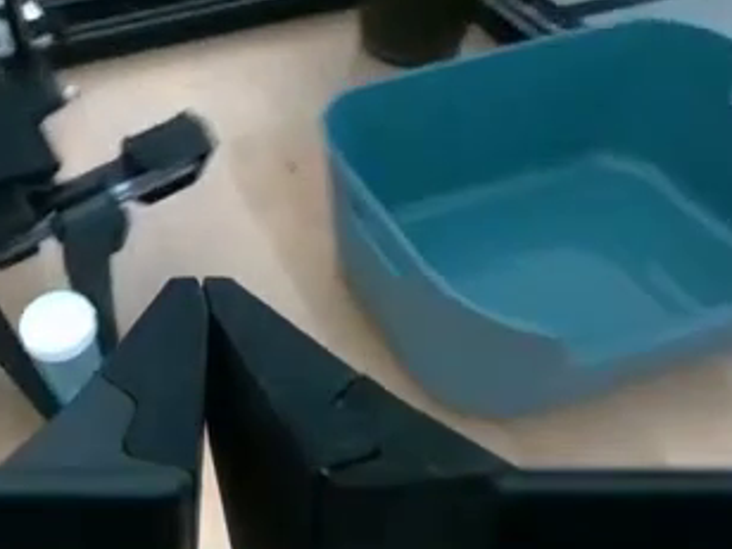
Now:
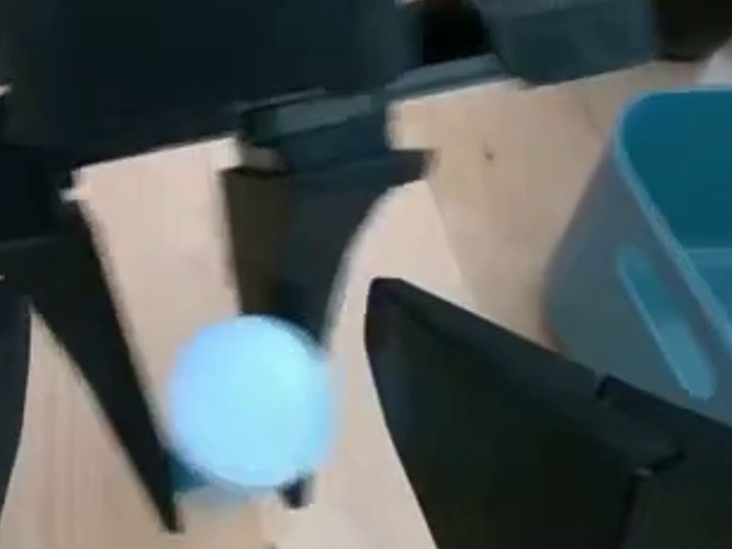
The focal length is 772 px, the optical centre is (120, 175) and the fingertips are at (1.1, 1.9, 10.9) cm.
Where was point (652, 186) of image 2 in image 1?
[355, 163]
